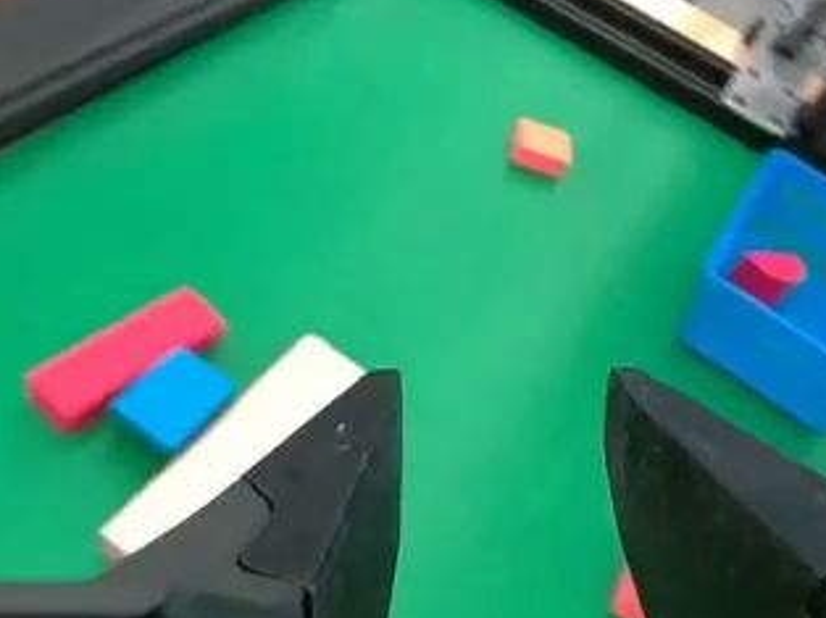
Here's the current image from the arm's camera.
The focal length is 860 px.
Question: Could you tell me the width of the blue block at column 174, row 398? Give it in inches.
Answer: 1.4 in

